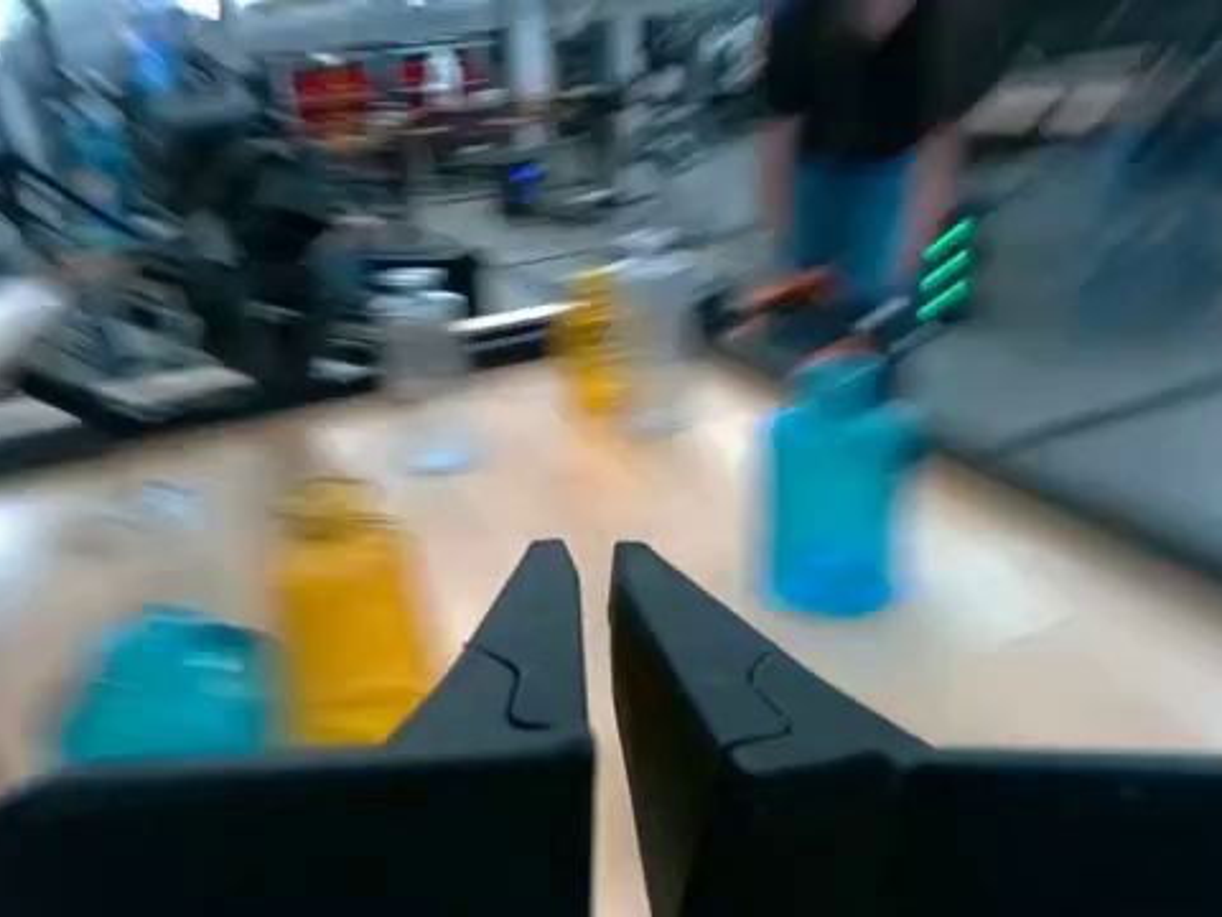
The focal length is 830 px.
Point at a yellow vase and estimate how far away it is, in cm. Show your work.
Position in the image: (360, 683)
Opposite edges: (280, 619), (419, 602)
Span in the image = √((419 - 280)² + (619 - 602)²) = 140 px
Real span ≈ 5.2 cm
Distance = focal length · real span / span in the image = 830 · 5.2 / 140 = 30.8 cm
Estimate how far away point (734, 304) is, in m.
0.78
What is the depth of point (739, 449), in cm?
53.6
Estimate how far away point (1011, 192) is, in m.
3.00
